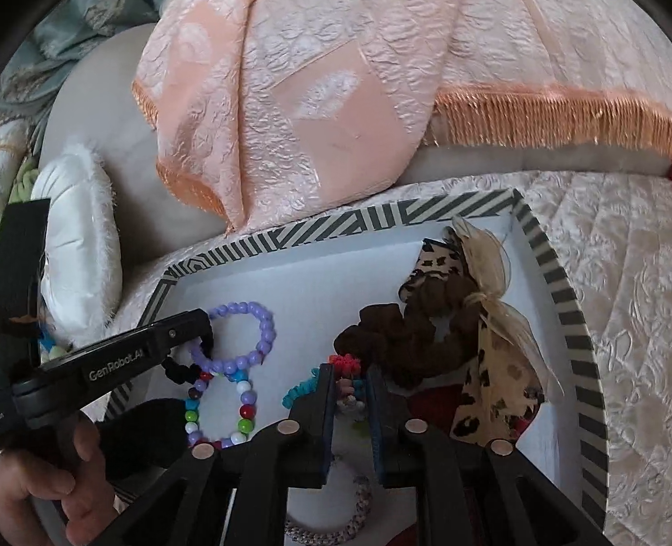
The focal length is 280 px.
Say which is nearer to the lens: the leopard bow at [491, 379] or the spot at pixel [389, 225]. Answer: leopard bow at [491, 379]
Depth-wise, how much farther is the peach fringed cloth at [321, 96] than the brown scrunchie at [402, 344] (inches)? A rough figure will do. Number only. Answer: 3
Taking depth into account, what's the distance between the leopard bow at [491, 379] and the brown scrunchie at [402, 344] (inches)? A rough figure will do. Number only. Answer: 2
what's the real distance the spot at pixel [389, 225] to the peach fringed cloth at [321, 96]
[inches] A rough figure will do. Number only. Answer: 5
